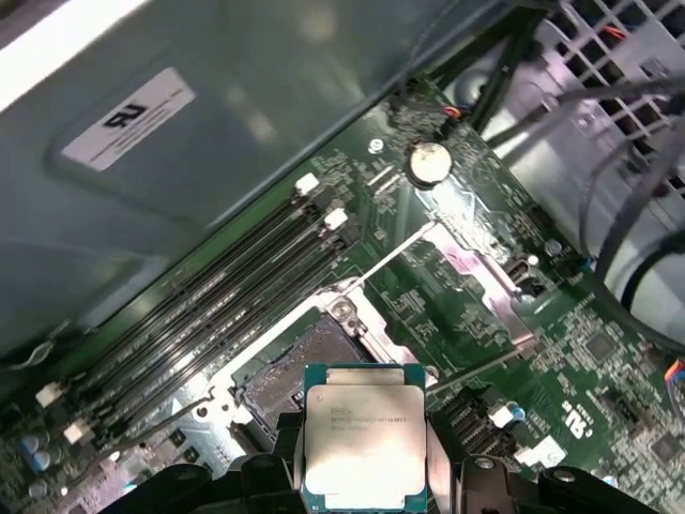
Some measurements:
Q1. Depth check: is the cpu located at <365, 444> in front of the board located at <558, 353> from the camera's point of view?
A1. Yes.

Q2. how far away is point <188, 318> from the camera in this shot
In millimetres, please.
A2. 201 millimetres.

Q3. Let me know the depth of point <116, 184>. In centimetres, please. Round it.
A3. 11 centimetres.

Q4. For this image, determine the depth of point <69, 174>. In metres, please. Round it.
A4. 0.10 metres.

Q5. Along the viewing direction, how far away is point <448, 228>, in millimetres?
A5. 212 millimetres.

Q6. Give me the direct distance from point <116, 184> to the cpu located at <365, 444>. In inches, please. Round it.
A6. 5 inches.

